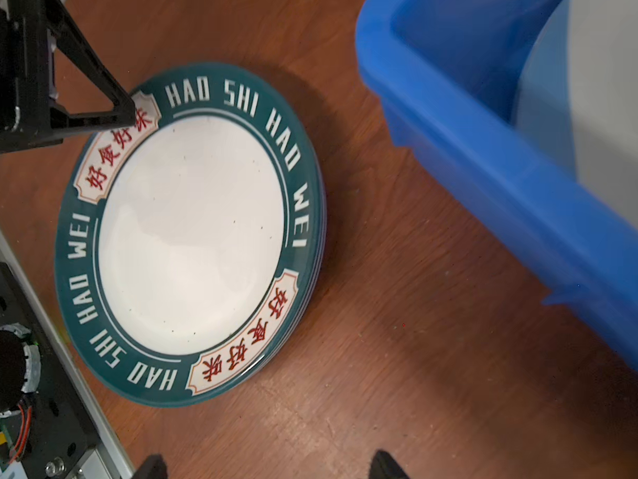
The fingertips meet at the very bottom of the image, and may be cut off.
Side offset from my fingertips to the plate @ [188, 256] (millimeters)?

It comes to 50 millimeters left.

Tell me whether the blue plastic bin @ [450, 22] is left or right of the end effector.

Confirmed: right.

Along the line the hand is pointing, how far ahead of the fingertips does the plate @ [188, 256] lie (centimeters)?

Something like 15.2 centimeters.

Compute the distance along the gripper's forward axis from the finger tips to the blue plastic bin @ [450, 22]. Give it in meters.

It's 0.095 meters.

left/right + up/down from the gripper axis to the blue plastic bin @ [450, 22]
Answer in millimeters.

Go 71 millimeters right and 107 millimeters up.

